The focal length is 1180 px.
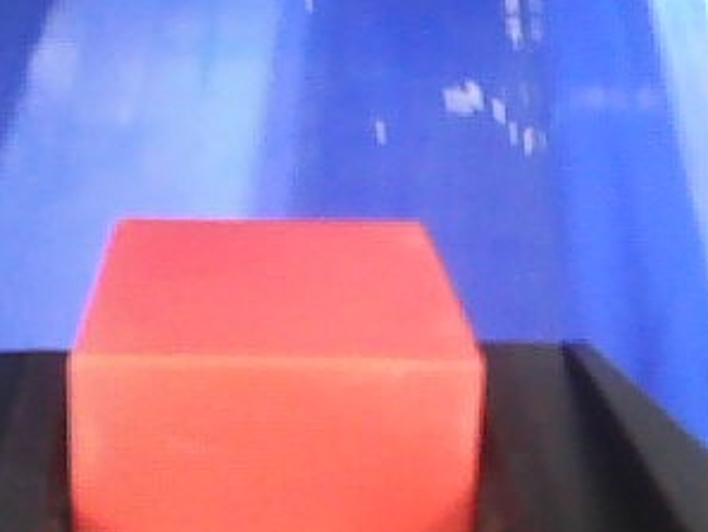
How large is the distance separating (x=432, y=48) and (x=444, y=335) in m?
0.476

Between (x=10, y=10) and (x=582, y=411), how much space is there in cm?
54.5

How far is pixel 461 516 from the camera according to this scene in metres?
0.110

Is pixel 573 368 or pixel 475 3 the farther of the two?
pixel 475 3

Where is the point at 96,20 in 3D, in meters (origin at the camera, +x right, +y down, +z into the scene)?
(-0.131, -0.125, 0.588)

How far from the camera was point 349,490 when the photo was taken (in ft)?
0.355

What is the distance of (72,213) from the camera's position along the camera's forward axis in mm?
501

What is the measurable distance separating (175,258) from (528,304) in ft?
1.185

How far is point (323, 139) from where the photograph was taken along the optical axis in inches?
20.86

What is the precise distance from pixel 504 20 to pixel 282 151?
14.1 cm

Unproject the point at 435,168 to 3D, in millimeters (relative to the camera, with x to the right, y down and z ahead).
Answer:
(36, -43, 519)

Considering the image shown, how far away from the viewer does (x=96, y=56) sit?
568 millimetres

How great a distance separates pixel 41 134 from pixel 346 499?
454 millimetres

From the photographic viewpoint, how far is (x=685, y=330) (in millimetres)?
291

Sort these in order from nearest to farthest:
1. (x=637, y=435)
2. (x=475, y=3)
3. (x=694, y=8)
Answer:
(x=637, y=435)
(x=694, y=8)
(x=475, y=3)

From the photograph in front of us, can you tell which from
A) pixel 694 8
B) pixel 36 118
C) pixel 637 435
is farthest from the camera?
pixel 36 118

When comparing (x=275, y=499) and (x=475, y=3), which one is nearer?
(x=275, y=499)

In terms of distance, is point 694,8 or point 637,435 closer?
point 637,435

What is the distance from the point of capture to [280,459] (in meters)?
0.106

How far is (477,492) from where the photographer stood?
0.122m

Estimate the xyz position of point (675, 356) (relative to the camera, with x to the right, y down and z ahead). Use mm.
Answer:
(77, 21, 299)

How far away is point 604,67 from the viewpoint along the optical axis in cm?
40.2
